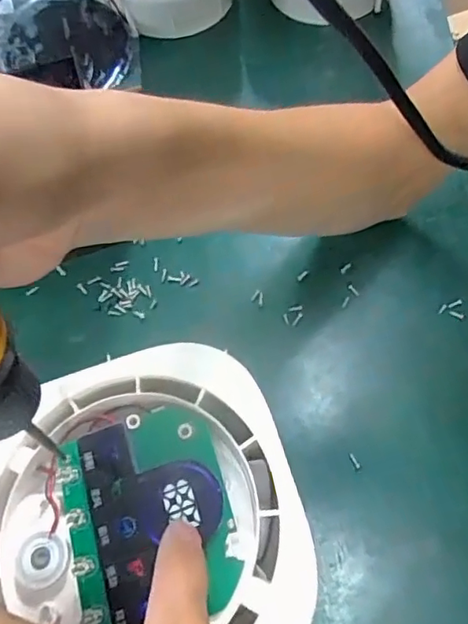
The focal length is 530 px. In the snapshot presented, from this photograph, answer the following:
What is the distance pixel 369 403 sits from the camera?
0.337 meters

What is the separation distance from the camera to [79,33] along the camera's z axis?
0.438 m

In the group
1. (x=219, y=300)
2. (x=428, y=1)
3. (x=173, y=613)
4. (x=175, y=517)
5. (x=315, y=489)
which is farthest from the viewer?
(x=428, y=1)

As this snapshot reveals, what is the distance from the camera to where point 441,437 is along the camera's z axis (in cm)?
32.5

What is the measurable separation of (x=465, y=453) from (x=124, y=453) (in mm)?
200

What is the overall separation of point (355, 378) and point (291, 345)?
0.149 feet

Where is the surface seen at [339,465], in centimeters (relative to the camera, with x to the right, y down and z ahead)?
(6.5, 8.9, 32.8)

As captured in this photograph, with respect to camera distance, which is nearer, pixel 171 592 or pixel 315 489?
pixel 171 592

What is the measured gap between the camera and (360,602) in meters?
0.305

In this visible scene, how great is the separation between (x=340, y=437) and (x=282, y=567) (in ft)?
0.371

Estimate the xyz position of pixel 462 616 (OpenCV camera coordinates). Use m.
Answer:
(0.123, 0.159, 0.297)

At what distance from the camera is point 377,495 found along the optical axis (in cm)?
32.1

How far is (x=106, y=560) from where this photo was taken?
0.232 meters

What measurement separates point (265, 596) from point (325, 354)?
0.156m

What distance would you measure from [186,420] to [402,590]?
159 millimetres

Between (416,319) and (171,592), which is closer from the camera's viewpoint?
(171,592)

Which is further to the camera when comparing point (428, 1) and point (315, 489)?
point (428, 1)

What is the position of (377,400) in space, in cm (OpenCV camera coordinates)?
(9.1, 5.2, 33.7)

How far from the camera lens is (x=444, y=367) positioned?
337 mm

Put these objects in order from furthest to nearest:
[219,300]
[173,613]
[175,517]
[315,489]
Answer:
[219,300]
[315,489]
[175,517]
[173,613]

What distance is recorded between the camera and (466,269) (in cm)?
36.1

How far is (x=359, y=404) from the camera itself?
33.7cm

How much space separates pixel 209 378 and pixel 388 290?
0.535 ft
